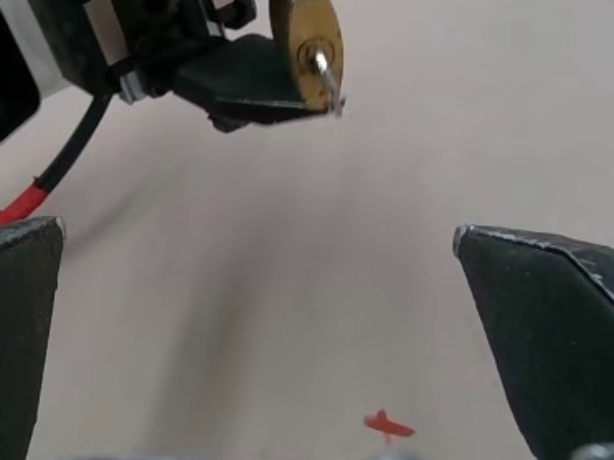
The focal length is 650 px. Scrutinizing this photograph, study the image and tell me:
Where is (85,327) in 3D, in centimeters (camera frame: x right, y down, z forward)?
(-9.9, 4.4, 28.3)

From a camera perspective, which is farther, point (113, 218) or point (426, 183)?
point (113, 218)

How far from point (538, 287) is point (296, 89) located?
0.285ft

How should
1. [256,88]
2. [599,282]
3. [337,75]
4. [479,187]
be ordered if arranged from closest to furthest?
[599,282] < [337,75] < [256,88] < [479,187]

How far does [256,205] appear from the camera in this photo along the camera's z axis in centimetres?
30.7

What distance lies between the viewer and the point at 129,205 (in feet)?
1.101

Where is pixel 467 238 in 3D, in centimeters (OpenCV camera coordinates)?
(2.4, 0.1, 10.5)

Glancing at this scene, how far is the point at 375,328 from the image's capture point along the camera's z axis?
0.244 meters

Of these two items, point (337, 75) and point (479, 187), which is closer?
point (337, 75)

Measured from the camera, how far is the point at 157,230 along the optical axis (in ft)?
1.039

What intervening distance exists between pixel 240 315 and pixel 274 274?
2.3 cm

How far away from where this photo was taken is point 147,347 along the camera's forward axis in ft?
0.870

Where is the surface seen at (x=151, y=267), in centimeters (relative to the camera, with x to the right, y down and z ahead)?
(-7.2, 1.8, 29.8)

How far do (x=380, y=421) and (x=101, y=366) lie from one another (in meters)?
0.117

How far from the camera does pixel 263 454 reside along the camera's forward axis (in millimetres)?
220

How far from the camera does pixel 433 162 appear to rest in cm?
29.4

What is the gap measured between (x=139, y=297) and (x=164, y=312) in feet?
0.060

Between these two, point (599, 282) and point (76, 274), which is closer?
point (599, 282)

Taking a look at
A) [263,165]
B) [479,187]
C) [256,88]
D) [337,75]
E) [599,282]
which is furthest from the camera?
[263,165]

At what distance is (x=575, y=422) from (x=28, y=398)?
6.5 centimetres

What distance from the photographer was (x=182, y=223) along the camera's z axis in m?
0.314

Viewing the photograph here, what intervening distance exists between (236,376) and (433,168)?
12.3 centimetres

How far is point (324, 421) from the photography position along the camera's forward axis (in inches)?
8.79
